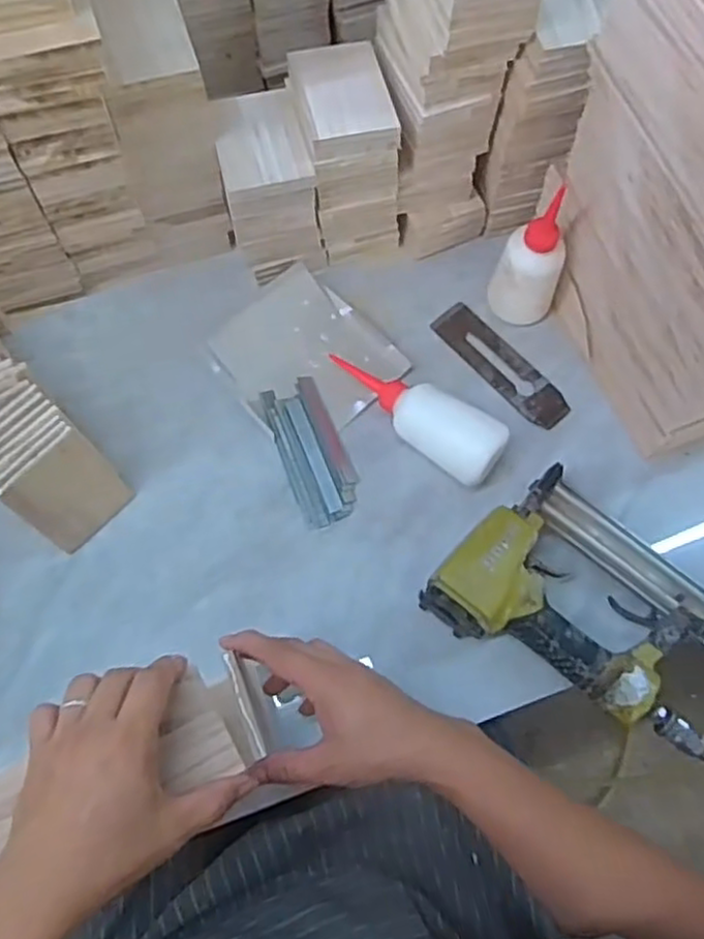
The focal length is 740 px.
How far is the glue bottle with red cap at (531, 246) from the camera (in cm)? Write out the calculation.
Edge pixels: (561, 184), (514, 325)
True size ≈ 13.6 cm
Size in the image = √((561 - 514)² + (325 - 184)²) = 149 px
Depth = focal length × true size / size in the image = 740 × 13.6 / 149 = 67.5 cm
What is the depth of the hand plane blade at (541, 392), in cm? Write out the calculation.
Edge pixels: (443, 313), (560, 421)
True size ≈ 15.7 cm
Size in the image = √((560 - 443)² + (421 - 313)²) = 159 px
Depth = focal length × true size / size in the image = 740 × 15.7 / 159 = 73.1 cm
